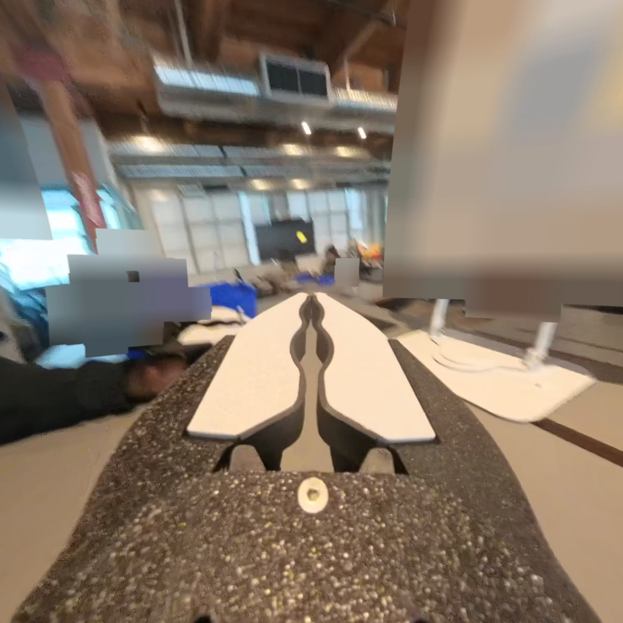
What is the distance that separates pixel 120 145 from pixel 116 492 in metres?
5.190

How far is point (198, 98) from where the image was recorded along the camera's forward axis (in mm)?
2210

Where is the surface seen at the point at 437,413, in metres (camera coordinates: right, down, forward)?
(0.033, 0.026, 0.068)

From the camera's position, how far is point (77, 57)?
2.241 metres

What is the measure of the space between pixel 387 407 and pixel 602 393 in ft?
1.205

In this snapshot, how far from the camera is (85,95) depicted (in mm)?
3037

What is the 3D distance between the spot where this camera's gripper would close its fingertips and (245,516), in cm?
10.8

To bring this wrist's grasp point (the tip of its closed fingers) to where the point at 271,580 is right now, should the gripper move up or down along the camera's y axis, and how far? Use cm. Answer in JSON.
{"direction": "down", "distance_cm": 5.1}

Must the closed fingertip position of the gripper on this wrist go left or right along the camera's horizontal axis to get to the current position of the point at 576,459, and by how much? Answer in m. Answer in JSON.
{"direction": "right", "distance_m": 0.215}

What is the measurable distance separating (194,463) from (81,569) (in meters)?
0.020

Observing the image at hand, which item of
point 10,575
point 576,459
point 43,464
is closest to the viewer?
point 10,575

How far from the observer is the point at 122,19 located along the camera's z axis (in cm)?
231.2

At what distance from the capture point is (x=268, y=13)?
2.447 m

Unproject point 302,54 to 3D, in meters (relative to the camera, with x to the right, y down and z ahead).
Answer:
(-0.102, -2.942, 2.991)

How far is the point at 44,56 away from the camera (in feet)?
7.008

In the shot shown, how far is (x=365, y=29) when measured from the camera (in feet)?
7.475

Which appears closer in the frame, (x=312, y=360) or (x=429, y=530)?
(x=429, y=530)

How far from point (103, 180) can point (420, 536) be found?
4.869 m

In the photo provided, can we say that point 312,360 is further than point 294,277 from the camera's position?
No

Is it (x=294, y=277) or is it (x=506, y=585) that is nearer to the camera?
(x=506, y=585)

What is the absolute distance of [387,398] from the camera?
0.233 ft

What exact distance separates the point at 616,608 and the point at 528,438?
0.117 m

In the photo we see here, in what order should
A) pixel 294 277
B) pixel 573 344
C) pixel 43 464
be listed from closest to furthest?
1. pixel 43 464
2. pixel 573 344
3. pixel 294 277

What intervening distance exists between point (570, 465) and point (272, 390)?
0.273m

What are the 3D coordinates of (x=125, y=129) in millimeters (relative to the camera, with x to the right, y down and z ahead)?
(-2729, -2668, 3834)

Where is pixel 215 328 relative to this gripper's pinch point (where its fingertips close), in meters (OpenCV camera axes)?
(-0.122, 0.032, 0.193)

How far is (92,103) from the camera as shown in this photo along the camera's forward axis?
3318mm
